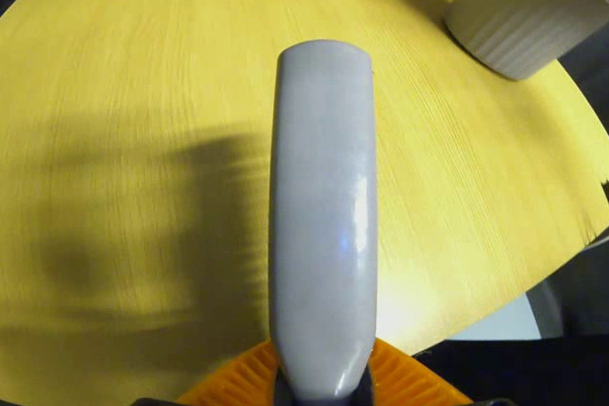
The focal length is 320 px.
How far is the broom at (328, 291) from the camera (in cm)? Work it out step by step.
True size ≈ 3.4 cm
Edge pixels: (270, 291), (376, 291)
Apparent size = 376 − 270 = 106 px
Distance from the camera = focal length × true size ÷ apparent size = 320 × 3.4 ÷ 106 = 10.3 cm
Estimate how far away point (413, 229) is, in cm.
22.4
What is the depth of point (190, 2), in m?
0.237
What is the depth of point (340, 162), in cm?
10.2
